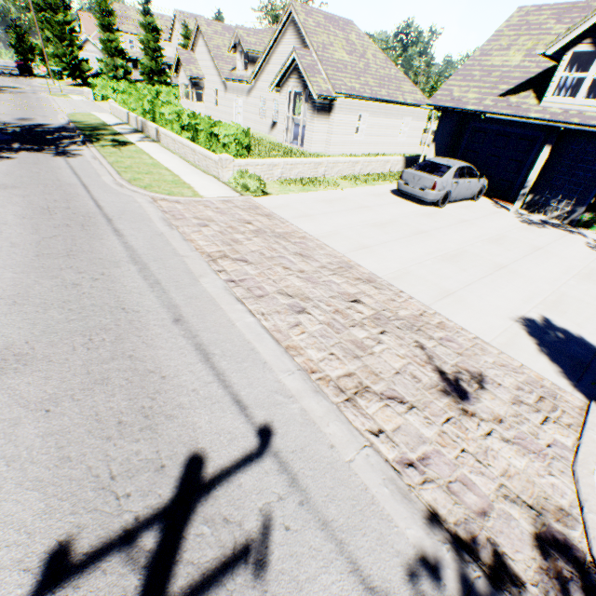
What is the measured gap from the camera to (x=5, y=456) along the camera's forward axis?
2934 millimetres

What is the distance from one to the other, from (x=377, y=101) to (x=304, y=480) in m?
23.1

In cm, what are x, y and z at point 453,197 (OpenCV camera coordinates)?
(647, -418, 1244)

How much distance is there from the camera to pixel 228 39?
28969 mm

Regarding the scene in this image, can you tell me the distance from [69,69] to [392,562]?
59872 millimetres

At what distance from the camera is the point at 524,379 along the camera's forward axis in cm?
464

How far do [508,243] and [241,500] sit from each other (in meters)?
10.7

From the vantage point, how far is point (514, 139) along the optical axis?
14117 mm

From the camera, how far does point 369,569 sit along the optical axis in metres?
2.54

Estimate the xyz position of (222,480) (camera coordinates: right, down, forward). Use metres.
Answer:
(-0.76, 1.81, 2.97)

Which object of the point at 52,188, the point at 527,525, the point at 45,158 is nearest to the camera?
the point at 527,525

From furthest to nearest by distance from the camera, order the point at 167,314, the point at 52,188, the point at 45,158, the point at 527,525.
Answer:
the point at 45,158 → the point at 52,188 → the point at 167,314 → the point at 527,525

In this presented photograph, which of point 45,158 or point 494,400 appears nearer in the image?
point 494,400

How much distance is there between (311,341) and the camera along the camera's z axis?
15.6 feet

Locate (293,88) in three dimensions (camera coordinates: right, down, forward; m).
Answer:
(-0.27, -13.76, 19.53)

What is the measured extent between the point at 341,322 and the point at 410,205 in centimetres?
889

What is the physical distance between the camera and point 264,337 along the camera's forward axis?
473cm

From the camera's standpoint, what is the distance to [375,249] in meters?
8.09

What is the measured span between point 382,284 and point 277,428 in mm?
4150

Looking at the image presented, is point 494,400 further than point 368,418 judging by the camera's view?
Yes

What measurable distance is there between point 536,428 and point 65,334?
6.59 meters

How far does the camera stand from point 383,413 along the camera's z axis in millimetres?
3812

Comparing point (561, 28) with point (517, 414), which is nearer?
point (517, 414)
